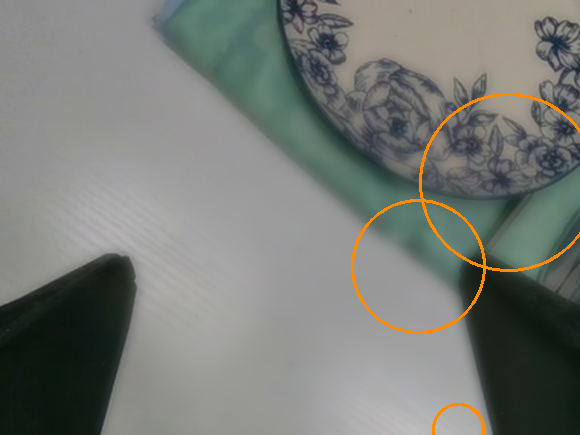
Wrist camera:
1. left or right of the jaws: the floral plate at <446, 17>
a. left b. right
b
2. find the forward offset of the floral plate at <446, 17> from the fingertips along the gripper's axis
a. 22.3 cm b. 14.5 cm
a
